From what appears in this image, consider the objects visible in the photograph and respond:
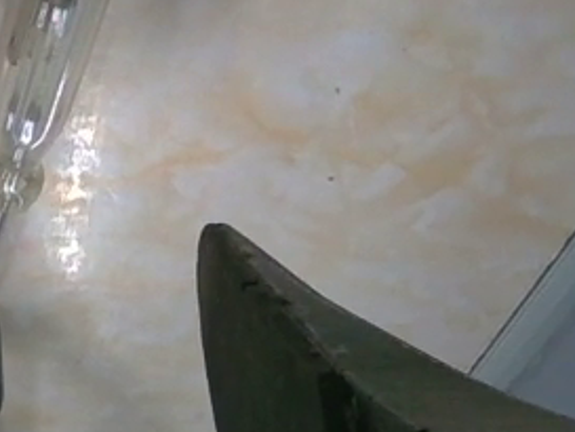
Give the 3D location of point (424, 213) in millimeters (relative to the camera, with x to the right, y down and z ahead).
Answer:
(30, -1, 226)

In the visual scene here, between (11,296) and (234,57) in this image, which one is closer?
(234,57)

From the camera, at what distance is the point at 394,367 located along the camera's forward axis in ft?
0.314

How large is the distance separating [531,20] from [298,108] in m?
0.047

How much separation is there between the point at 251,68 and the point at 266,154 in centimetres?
2.5

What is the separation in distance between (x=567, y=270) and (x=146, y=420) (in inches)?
4.83

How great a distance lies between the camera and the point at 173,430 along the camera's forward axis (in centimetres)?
28.6

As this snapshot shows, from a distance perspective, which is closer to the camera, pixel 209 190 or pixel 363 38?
pixel 363 38

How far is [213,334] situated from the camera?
0.139m

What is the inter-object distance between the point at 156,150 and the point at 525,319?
4.77 inches

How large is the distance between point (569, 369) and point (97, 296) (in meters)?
0.181

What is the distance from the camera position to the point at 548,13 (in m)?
0.187

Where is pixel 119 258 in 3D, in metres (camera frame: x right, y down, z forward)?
(-0.040, 0.010, 0.219)

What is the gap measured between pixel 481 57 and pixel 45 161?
9.0cm

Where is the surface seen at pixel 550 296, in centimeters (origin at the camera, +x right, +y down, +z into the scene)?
(6.5, 2.0, 26.1)

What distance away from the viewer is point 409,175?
215 mm

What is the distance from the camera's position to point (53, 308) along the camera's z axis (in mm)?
230

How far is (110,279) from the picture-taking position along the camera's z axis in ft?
0.738

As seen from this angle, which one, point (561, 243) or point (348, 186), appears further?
point (561, 243)

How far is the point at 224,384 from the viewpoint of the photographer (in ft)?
0.426

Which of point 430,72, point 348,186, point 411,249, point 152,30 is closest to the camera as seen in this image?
point 152,30

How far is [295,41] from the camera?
0.179 m

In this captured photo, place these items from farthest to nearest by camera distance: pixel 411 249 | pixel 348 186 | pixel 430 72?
1. pixel 411 249
2. pixel 348 186
3. pixel 430 72
